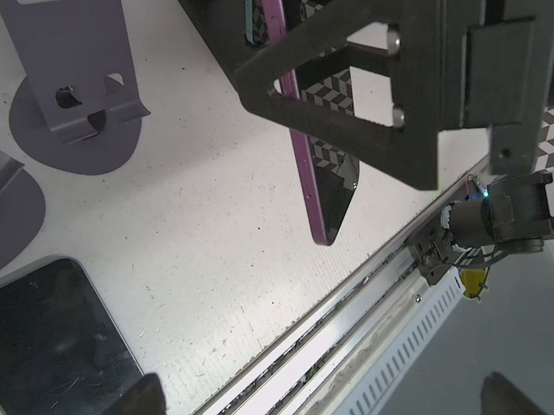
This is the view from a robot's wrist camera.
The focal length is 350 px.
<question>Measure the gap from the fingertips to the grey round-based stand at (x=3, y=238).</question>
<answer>It's 25.6 cm.</answer>
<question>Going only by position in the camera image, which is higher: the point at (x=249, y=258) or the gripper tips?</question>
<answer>In the camera image, the point at (x=249, y=258) appears higher than the gripper tips.</answer>
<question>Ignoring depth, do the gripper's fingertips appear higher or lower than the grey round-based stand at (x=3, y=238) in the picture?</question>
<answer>In the picture, the gripper's fingertips appear lower than the grey round-based stand at (x=3, y=238).</answer>
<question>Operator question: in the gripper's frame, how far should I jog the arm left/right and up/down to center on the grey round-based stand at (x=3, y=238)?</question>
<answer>You'd move 21.0 cm to the left and 5.0 cm down.</answer>
